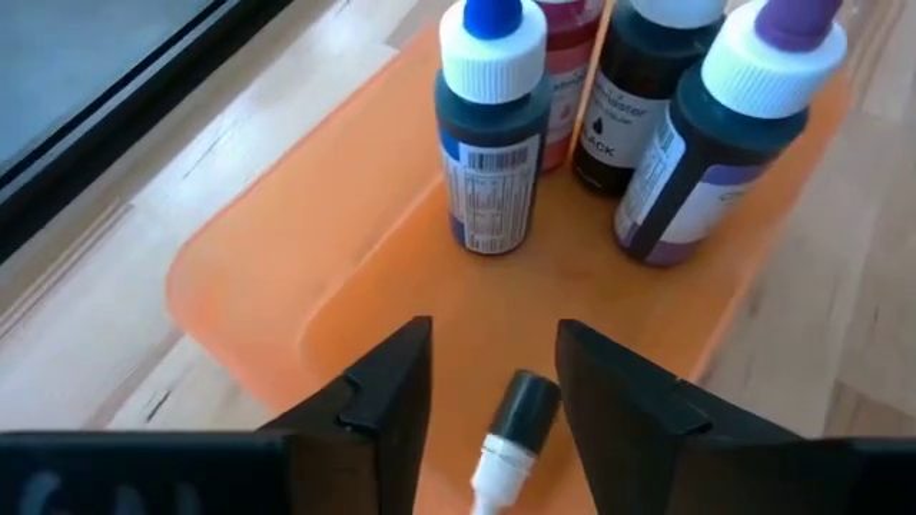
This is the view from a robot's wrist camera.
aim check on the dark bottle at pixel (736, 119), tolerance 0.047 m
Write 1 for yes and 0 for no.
0
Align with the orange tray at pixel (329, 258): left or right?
For the orange tray at pixel (329, 258), it's left.
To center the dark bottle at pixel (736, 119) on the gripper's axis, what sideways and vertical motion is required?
Go 0.060 m right and 0.049 m up.
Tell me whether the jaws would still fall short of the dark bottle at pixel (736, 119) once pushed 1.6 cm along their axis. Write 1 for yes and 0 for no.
1
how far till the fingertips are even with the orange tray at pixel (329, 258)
0.088 m or so.
